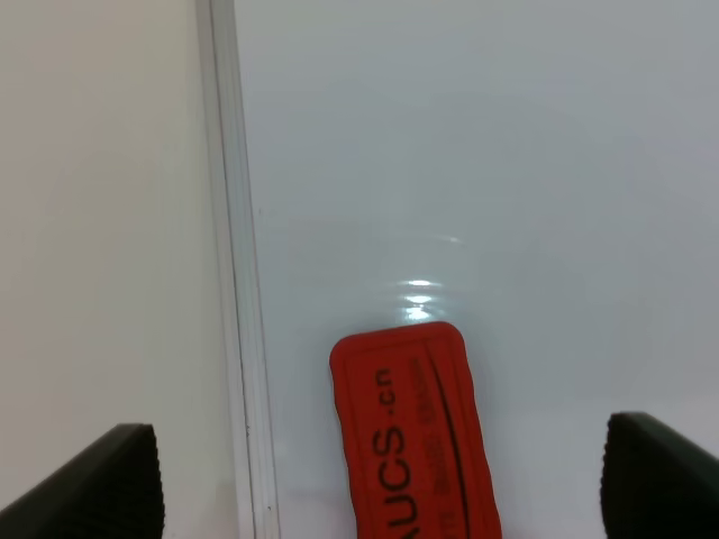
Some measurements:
how far away is the spot at <463, 37> from the camera in this shot
Measure in metres. Leave out the unit.
Answer:
0.308
Depth to the eraser at <416, 437>, please. Measure in metres. Leave out the unit.
Answer:
0.266
Range to the spot at <189, 104>? Measure in metres. Leave out the unit.
Answer:
0.305
Range to the whiteboard at <471, 167>? Measure in metres. Leave out the unit.
Answer:
0.304
For this image, determine the depth of the spot at <419, 104>. Measure in metres. Leave out the unit.
Answer:
0.306
If I'm looking through this camera, how far away is the spot at <354, 289>? Measure in metres. Leave out the unit.
Answer:
0.297
